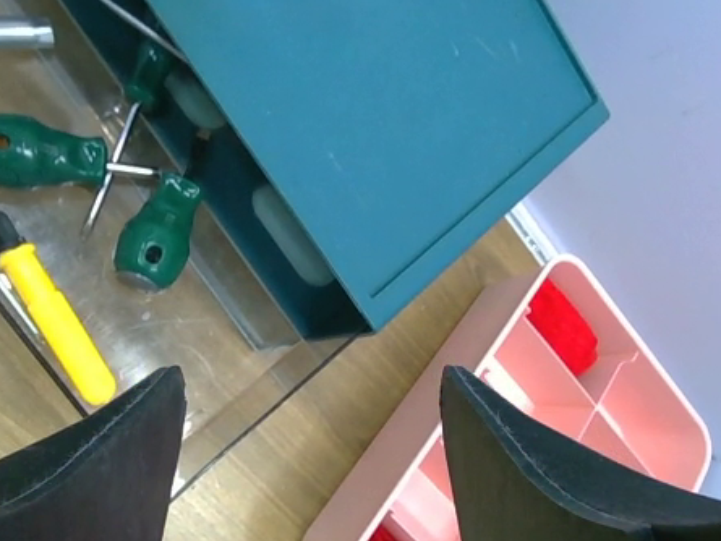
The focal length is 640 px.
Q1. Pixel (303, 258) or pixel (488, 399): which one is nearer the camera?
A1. pixel (488, 399)

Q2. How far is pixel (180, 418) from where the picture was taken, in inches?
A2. 5.6

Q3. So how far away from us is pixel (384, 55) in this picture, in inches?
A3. 13.1

